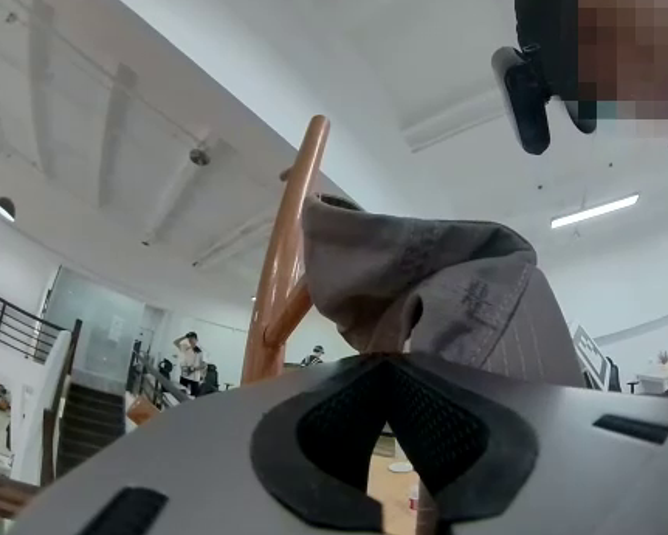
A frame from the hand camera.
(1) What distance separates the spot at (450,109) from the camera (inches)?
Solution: 56.4 inches
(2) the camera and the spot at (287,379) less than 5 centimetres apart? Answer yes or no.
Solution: No
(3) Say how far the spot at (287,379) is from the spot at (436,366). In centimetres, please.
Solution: 5.9 centimetres
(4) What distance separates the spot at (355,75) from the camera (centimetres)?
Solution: 132.1 centimetres
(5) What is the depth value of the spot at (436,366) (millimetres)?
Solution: 88 millimetres
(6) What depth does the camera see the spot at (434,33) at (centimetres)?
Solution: 99.8 centimetres
